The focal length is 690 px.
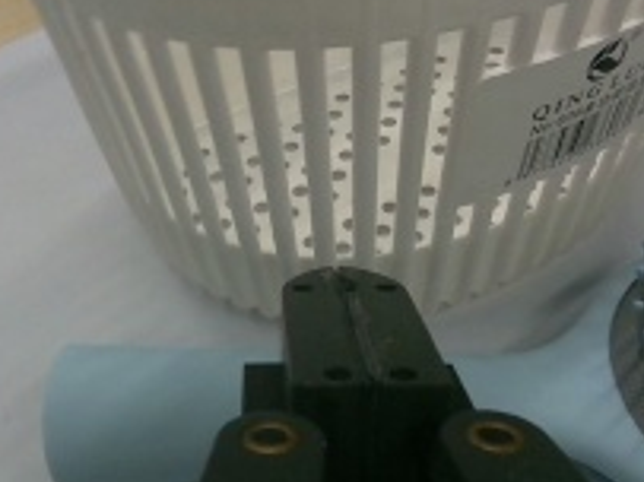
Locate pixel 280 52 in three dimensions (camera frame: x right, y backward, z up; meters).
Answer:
(-0.006, -0.106, 0.029)

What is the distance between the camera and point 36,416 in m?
0.16

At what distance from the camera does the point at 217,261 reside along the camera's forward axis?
0.516 ft

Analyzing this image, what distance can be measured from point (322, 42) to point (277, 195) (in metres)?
0.04

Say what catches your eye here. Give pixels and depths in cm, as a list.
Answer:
- basket wall [369,74]: 10.4 cm

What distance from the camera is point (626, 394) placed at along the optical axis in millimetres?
137

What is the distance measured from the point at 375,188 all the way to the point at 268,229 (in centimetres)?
3.0

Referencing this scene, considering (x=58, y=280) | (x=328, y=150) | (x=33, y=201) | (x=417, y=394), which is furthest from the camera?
(x=33, y=201)

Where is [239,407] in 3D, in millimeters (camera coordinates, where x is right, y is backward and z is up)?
(-16, -130, -32)

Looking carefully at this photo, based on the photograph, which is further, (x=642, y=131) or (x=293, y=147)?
(x=642, y=131)

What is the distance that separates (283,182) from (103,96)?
0.132 feet

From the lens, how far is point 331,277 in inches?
3.88

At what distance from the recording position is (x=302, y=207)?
0.14m

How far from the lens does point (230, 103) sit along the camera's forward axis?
0.12m

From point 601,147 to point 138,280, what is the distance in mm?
118

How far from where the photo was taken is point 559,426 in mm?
139

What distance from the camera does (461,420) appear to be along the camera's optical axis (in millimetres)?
71
